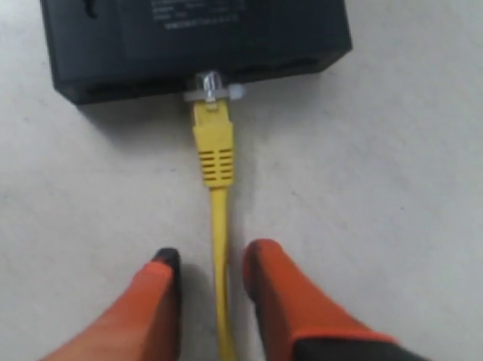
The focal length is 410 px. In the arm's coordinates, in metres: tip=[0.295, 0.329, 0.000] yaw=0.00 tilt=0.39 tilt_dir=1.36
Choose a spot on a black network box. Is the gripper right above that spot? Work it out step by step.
Black network box: pixel (189, 34)
Going straight down, the gripper lands at: (218, 280)
Error right in the picture ≈ -0.011 m
Error up in the picture ≈ 0.068 m
Picture right, in the arm's axes = (cos(yaw), sin(yaw)) = (cos(0.00), sin(0.00)) = (1.000, 0.000)
Picture up, in the arm's axes = (-sin(yaw), cos(yaw)) = (0.000, 1.000)
Move = error right × picture right + error up × picture up = -0.011 × (1.000, 0.000) + 0.068 × (0.000, 1.000) = (-0.011, 0.068) m
New position = tip + move = (0.295, 0.329) + (-0.011, 0.068) = (0.284, 0.397) m
Length of the move = √((-0.011)² + 0.068²) = 0.069 m
Lined up (within 0.02 m)? 0.069 ≥ 0.02, so no
